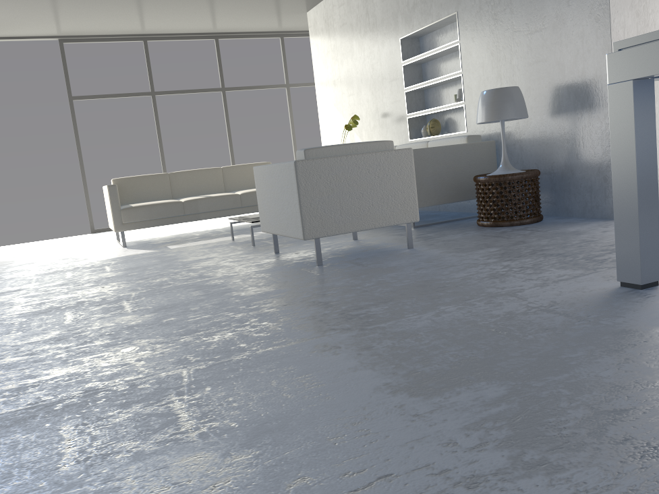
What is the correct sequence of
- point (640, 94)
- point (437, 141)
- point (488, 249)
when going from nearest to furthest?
point (640, 94)
point (488, 249)
point (437, 141)

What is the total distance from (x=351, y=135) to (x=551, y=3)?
3.30 metres

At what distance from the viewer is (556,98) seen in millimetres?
4100

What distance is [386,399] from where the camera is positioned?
1.39m

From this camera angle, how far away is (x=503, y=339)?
5.67 ft

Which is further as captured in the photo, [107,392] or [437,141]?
[437,141]

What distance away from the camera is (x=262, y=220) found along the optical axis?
393 cm

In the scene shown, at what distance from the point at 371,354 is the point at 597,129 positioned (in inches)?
112

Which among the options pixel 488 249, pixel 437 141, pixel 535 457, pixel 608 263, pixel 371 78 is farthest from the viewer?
pixel 371 78

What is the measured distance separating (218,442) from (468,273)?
1.67 m

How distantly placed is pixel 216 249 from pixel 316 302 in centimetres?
236

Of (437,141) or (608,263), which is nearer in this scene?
(608,263)

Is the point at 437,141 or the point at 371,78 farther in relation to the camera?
the point at 371,78

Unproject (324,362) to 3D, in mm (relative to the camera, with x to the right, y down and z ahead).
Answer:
(-15, 329, 1707)

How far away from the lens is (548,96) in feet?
13.7

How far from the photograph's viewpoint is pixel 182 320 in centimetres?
241

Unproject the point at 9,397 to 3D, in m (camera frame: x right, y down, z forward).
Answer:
(-0.92, 0.43, 1.72)

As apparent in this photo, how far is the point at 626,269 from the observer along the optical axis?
6.94 ft

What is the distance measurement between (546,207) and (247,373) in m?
3.29

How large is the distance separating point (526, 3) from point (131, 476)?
13.6 ft

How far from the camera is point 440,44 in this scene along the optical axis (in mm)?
5565

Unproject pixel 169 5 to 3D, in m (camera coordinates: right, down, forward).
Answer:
(-1.79, -2.70, 6.69)

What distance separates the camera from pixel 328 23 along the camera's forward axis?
7162 mm
